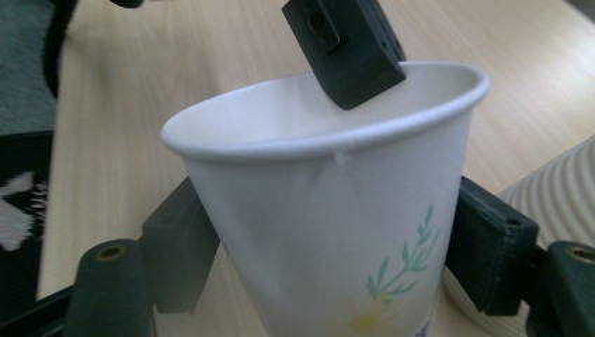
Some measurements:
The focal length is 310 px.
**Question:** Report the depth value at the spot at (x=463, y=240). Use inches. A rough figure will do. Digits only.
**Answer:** 3

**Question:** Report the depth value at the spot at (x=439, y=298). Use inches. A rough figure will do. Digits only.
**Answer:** 7

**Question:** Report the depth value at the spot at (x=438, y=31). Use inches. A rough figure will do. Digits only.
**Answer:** 13

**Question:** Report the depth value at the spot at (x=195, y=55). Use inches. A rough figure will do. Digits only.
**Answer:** 10

